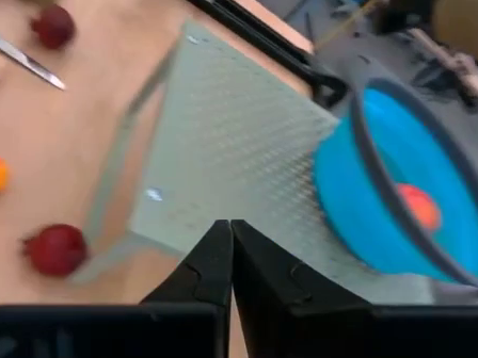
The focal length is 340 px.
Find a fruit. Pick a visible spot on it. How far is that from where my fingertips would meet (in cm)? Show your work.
Where the fingertips would meet: at (227, 232), depth ≈ 10.9 cm
Fruit: at (57, 250), depth ≈ 28.4 cm
Forward = object depth − fingertip depth = 28.4 − 10.9 = 17.5 cm
Right of the fingertips ≈ -12.5 cm
Down from the fingertips ≈ 4.5 cm
Straight-line distance = √(forward² + right² + down²) = √(17.5² + (-12.5)² + 4.5²) = 22.0 cm
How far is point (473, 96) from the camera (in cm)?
246.3
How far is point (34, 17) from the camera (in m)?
0.428
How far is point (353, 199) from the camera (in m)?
0.261
